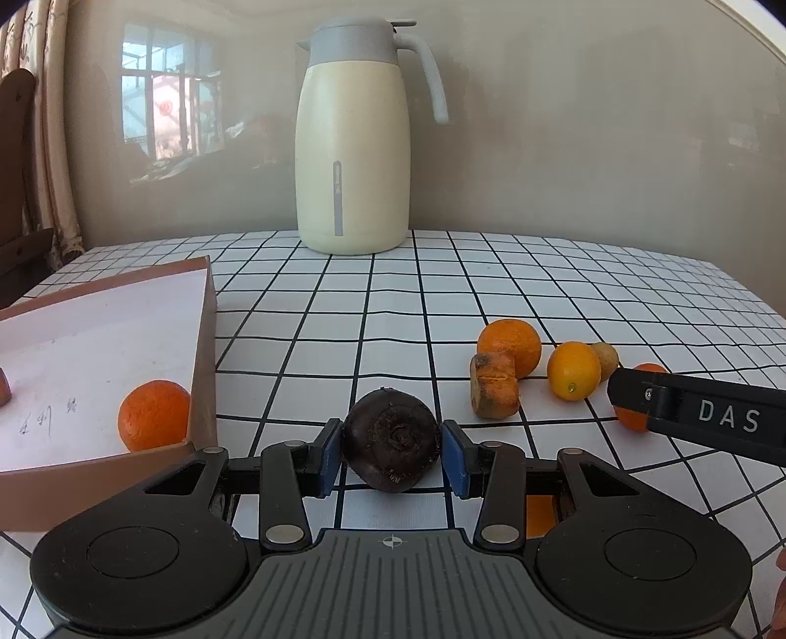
For this image, determine the depth of the dark purple-brown round fruit near (x=391, y=445).
135 millimetres
Where along the depth axis is the cream thermos jug near (x=352, y=148), counting from the camera?
333 millimetres
Ignore everything else; how wide is the dark purple-brown round fruit near (x=391, y=445)?
39 millimetres
